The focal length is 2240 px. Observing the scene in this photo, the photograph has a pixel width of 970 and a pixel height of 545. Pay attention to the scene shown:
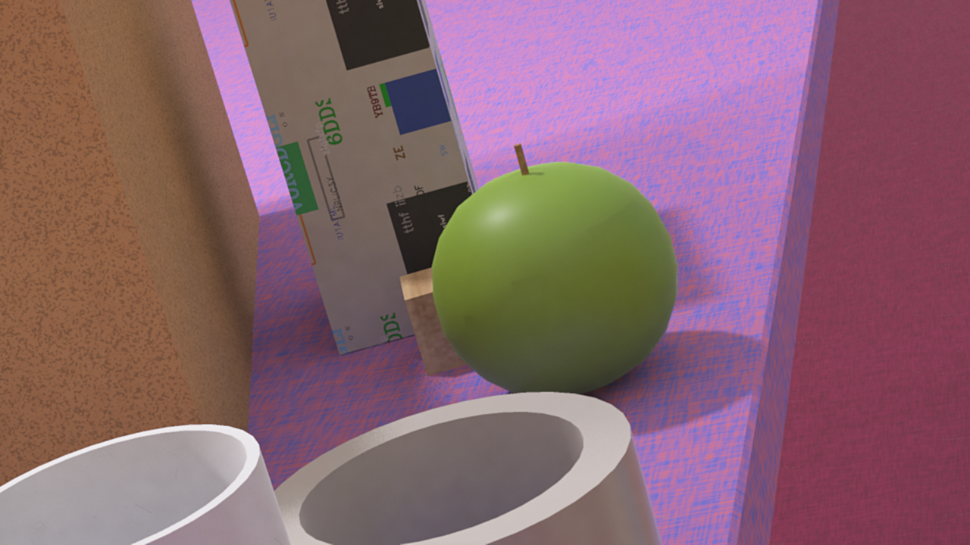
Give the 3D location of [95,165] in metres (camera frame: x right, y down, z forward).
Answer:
(-0.115, -0.032, 0.660)

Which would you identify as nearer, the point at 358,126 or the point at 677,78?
the point at 358,126

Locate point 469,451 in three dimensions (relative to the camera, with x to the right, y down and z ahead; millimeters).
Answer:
(-4, 49, 615)

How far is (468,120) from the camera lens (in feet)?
3.768

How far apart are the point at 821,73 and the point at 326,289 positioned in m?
0.368

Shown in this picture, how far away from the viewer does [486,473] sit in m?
0.617

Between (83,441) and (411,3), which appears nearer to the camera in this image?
(83,441)

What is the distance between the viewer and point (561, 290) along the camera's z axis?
0.701m

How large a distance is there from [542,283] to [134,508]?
186 millimetres

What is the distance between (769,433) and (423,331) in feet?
0.473

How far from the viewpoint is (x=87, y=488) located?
55.3 cm

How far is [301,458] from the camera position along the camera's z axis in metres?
0.755

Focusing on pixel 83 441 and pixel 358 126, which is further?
pixel 358 126

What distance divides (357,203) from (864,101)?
11.181 ft

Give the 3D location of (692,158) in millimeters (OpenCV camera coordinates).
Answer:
(90, -49, 971)

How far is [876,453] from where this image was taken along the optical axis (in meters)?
2.675

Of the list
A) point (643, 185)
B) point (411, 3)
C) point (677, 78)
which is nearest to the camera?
point (411, 3)

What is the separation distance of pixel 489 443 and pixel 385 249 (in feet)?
0.757

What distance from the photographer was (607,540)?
548 millimetres

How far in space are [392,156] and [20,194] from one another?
194 millimetres

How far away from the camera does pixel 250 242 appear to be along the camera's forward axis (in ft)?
3.276

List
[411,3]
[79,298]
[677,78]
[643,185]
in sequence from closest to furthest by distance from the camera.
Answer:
[79,298], [411,3], [643,185], [677,78]

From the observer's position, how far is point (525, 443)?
60.8 centimetres
